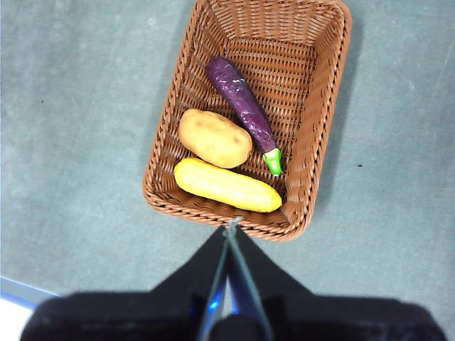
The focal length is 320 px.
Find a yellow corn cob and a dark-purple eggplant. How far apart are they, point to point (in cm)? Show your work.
Yellow corn cob: at (227, 185), depth ≈ 36.5 cm
Dark-purple eggplant: at (241, 99), depth ≈ 38.1 cm
Gap in the image plane ≈ 10.2 cm
Depth gap = 38.1 − 36.5 = 1.6 cm
Straight-line distance = √(gap in the image plane² + depth gap²) = √(10.2² + 1.6²) = 10.3 cm
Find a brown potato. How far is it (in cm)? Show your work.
Position in the image: (215, 138)
Edge pixels: (180, 121), (248, 155)
Span in pixels = √((248 − 180)² + (155 − 121)²) = 76 px
Physical span ≈ 8.9 cm
Depth = focal length × physical span / span in pixels = 320 × 8.9 / 76 = 37.5 cm
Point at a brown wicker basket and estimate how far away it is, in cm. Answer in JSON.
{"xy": [316, 136], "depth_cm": 35.3}
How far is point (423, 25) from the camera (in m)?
0.422
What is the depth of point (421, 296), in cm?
36.5
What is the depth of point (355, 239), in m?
0.385
